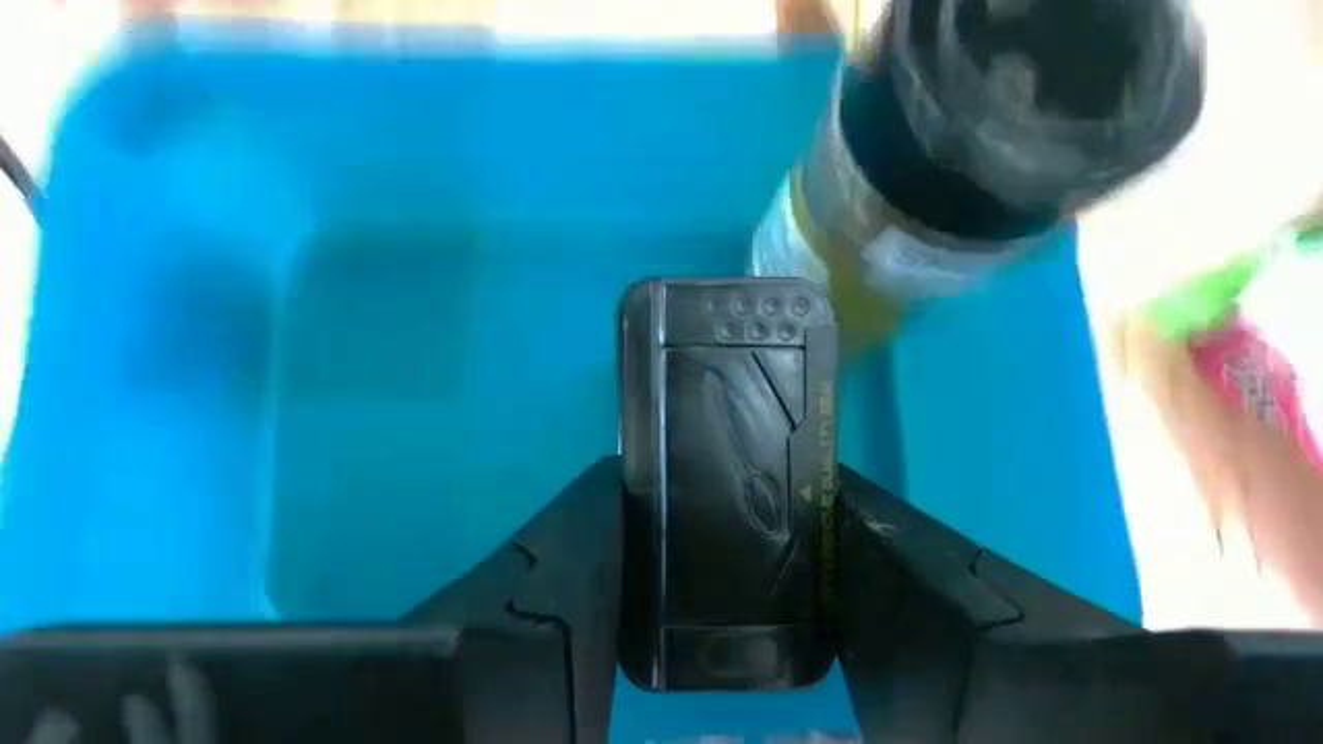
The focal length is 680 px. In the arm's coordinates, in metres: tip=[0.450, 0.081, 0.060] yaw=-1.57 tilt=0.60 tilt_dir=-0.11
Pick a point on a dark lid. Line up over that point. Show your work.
Dark lid: at (1016, 94)
Spot straight below the gripper: (725, 489)
Offset right in the picture ≈ 0.031 m
Offset up in the picture ≈ 0.047 m
Picture right, in the arm's axes = (cos(yaw), sin(yaw)) = (cos(-1.57), sin(-1.57)) = (0.001, -1.000)
Picture up, in the arm's axes = (-sin(yaw), cos(yaw)) = (1.000, 0.001)
Move = offset right × picture right + offset up × picture up = 0.031 × (0.001, -1.000) + 0.047 × (1.000, 0.001) = (0.047, -0.031) m
Target = tip + move = (0.450, 0.081) + (0.047, -0.031) = (0.497, 0.050) m
Length of the move = √(0.047² + (-0.031)²) = 0.056 m
Lined up to begin with (within 0.02 m)? 0.056 ≥ 0.02, so no
